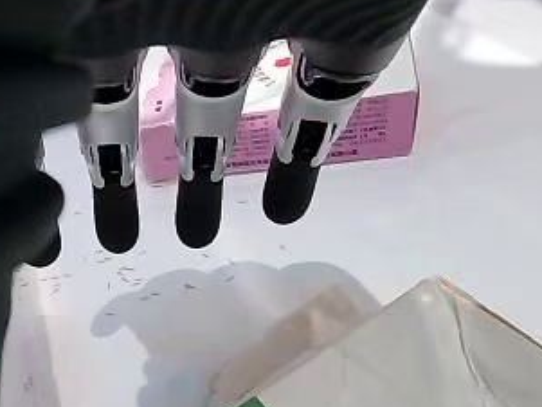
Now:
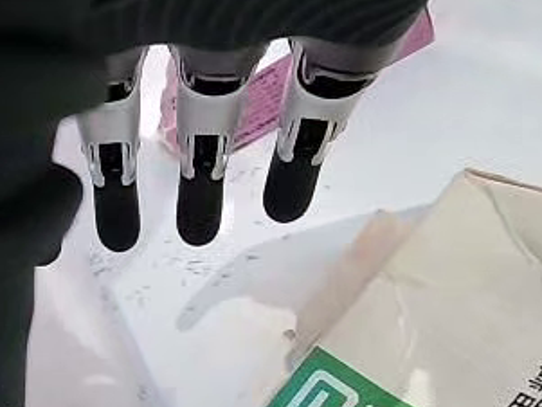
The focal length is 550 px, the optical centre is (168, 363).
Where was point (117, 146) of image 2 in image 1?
on the gripper
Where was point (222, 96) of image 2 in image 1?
on the gripper
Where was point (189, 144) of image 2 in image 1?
on the gripper
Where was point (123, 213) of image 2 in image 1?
on the gripper
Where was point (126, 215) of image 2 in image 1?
on the gripper
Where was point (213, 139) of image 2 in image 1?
on the gripper
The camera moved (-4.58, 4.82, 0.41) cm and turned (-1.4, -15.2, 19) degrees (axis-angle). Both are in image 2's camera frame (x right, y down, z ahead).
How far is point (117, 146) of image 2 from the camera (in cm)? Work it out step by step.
Match in image 1: it moves with the camera, so can't triangulate
Depth by eye ~ 14.0 cm
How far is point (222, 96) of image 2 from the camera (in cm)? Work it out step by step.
Match in image 1: it moves with the camera, so can't triangulate
Depth by eye ~ 12.3 cm
